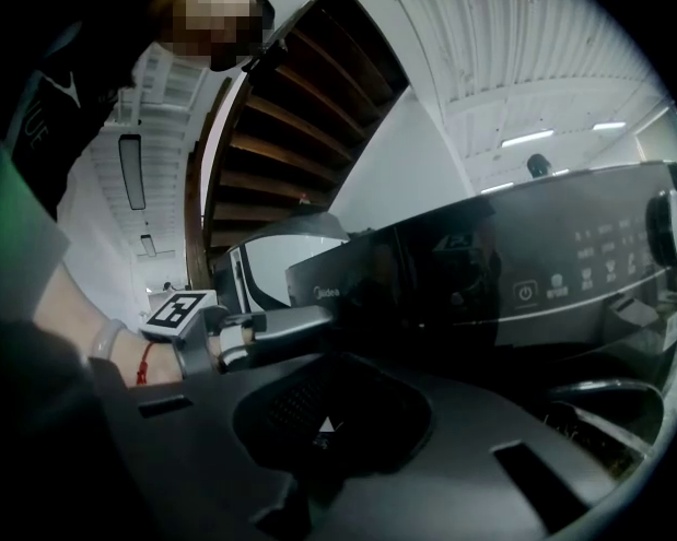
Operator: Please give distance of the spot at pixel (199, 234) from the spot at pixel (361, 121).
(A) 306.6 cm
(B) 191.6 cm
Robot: (B) 191.6 cm
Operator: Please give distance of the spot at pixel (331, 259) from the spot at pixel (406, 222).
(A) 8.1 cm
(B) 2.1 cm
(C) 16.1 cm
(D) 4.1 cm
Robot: (A) 8.1 cm
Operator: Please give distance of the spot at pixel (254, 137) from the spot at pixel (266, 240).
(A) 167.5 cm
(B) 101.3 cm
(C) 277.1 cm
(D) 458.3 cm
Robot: (B) 101.3 cm
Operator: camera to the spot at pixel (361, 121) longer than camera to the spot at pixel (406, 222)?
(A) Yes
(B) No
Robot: (A) Yes
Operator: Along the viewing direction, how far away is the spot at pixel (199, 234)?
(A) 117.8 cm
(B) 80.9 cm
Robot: (A) 117.8 cm
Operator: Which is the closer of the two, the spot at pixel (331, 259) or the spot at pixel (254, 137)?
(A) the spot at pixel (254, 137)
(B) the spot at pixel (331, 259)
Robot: (B) the spot at pixel (331, 259)
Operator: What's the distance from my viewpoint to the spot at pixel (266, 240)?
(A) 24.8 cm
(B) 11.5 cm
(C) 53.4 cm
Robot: (C) 53.4 cm
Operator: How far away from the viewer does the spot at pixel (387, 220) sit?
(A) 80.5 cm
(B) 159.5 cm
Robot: (B) 159.5 cm
